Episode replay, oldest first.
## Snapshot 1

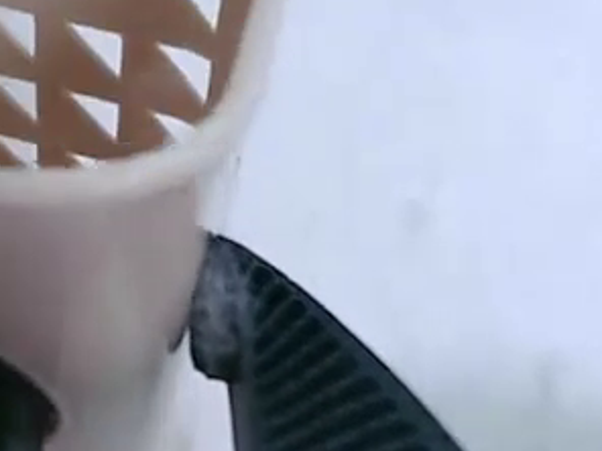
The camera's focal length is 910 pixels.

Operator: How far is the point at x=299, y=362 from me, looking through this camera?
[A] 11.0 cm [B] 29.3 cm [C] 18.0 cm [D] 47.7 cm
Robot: A
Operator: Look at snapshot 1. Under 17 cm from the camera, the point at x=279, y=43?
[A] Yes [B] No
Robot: B
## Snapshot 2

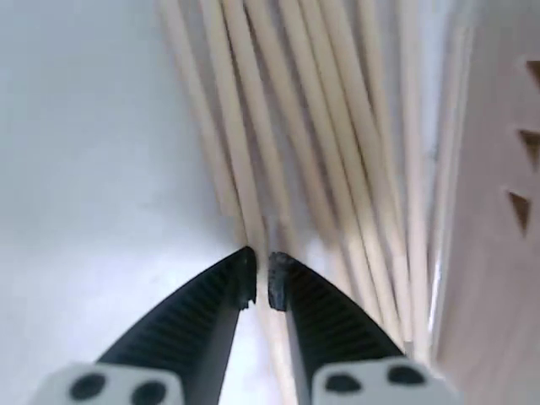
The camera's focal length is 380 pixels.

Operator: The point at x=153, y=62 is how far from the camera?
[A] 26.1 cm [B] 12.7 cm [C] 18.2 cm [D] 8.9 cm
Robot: B
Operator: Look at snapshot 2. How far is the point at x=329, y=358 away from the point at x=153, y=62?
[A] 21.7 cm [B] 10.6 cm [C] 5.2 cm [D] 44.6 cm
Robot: B
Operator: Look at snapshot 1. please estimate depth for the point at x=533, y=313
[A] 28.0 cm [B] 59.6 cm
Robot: A
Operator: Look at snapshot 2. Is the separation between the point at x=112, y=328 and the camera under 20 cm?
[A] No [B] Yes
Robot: B
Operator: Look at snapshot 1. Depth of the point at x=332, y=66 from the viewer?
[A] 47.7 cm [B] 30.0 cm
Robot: B
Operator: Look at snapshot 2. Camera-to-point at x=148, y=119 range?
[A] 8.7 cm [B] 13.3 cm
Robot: B
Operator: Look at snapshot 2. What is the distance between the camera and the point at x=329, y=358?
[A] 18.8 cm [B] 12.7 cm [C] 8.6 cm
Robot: C
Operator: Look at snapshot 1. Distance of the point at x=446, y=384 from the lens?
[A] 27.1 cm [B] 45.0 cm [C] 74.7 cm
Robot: A
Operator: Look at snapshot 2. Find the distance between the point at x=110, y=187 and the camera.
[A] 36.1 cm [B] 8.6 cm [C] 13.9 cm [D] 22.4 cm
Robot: C
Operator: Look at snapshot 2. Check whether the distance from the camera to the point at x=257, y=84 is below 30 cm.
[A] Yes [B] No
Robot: A
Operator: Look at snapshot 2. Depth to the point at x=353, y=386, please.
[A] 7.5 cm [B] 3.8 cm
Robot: A
